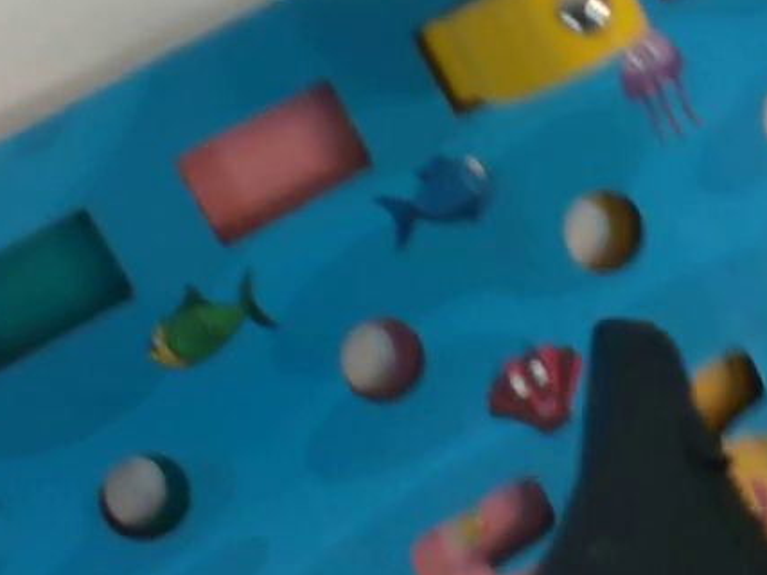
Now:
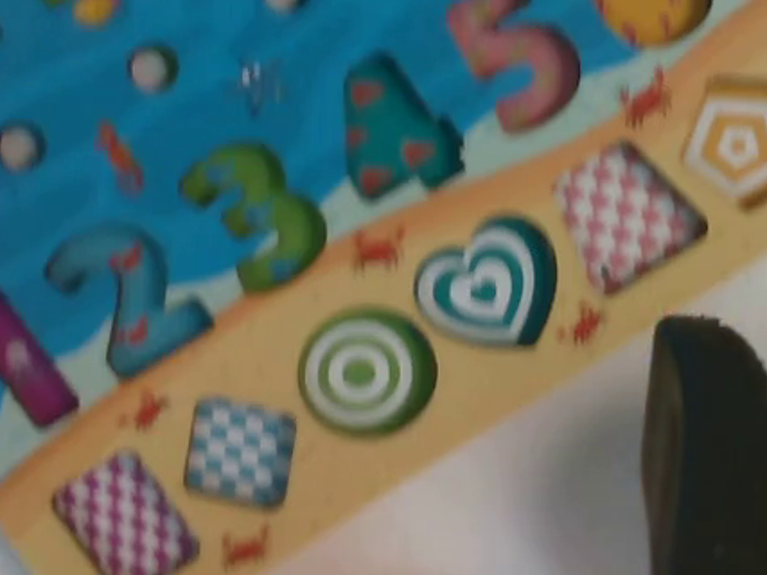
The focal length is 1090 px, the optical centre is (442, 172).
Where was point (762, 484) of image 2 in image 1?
on the gripper
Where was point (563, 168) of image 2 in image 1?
out of view
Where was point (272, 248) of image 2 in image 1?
out of view
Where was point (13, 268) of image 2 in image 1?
out of view
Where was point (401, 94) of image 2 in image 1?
out of view
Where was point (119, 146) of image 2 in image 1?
out of view
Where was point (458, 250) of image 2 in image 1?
out of view
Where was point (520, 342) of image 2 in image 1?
out of view
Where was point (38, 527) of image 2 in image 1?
out of view
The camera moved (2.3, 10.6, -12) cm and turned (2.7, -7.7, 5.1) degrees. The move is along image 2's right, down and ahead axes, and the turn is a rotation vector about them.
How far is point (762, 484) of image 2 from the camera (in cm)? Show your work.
Same point in image 1: it moves with the camera, so can't triangulate
Depth by eye ≈ 7.8 cm
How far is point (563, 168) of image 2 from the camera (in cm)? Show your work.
Same point in image 1: out of view, so can't triangulate
Depth by eye ≈ 28.8 cm
